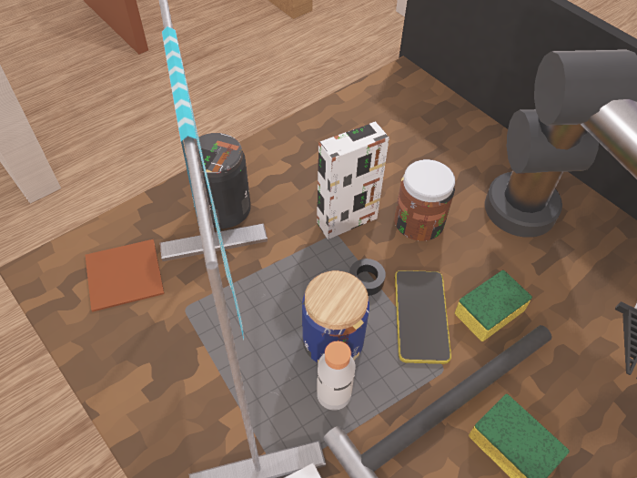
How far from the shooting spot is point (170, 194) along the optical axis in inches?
38.84

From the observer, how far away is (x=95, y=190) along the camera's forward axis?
6.550 ft

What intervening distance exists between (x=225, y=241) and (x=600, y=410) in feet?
1.889

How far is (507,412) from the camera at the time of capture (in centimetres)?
72.8

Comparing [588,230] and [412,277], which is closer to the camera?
[412,277]

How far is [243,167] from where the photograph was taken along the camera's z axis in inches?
34.39

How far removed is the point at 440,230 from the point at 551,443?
353 mm

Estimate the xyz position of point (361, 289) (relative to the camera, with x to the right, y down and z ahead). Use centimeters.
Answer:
(5.4, 6.3, 74.2)

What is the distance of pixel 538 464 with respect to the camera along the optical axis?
69.0 centimetres

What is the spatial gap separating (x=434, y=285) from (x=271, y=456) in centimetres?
33.8

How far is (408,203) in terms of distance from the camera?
88.0cm

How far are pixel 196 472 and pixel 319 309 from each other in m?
0.243

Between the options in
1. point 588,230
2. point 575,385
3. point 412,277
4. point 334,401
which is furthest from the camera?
point 588,230

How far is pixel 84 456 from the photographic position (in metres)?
1.475

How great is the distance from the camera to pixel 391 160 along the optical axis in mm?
1042

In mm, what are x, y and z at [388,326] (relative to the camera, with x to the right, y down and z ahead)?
(99, 124, 844)

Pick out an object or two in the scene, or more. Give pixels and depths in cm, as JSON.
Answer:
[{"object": "tile", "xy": [123, 275], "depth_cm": 88.5}, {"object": "jar", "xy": [225, 178], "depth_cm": 85.7}]

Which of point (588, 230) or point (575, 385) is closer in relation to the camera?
point (575, 385)
